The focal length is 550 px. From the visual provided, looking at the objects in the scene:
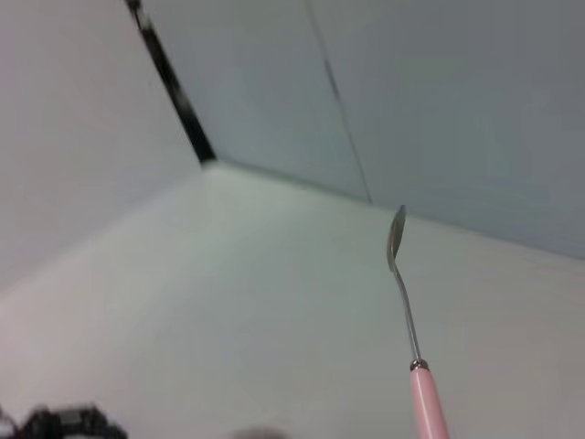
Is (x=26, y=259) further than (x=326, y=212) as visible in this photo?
Yes

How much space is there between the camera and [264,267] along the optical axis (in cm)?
66.5

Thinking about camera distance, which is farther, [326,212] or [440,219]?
[326,212]

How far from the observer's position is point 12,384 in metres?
0.624

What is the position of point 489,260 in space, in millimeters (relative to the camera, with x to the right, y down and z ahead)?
(191, 40, 558)

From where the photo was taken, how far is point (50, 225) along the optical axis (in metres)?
0.860

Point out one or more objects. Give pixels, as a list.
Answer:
- spoon (407,312)

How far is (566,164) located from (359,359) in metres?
0.248

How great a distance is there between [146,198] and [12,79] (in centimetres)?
26.8

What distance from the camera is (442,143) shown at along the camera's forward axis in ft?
1.859

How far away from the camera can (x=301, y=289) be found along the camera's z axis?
609 millimetres

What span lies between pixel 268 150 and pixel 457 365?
48.0cm

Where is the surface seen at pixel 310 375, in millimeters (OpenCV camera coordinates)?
(11, 141, 504)

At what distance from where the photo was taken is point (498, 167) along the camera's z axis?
53.5cm

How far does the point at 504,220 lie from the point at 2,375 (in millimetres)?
585

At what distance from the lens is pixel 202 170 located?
962 millimetres

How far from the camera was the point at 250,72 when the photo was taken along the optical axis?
2.477 feet

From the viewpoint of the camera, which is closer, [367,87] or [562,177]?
[562,177]
